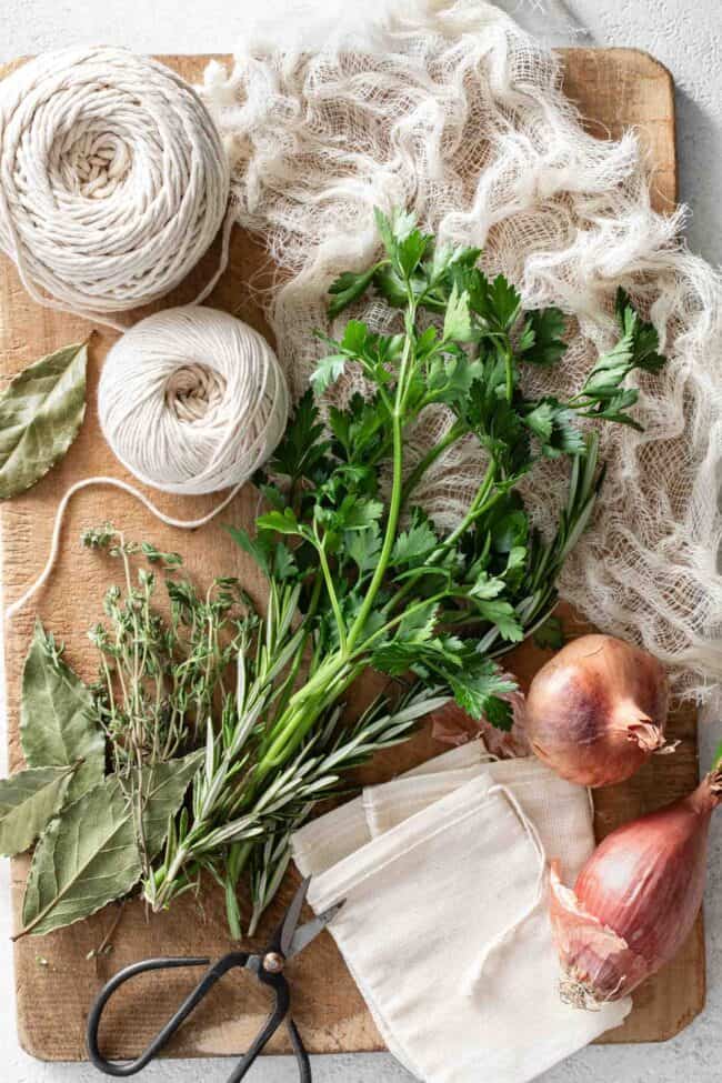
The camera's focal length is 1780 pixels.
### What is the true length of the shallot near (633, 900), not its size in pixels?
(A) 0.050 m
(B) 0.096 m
B

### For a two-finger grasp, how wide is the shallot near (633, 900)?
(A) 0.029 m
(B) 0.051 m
B

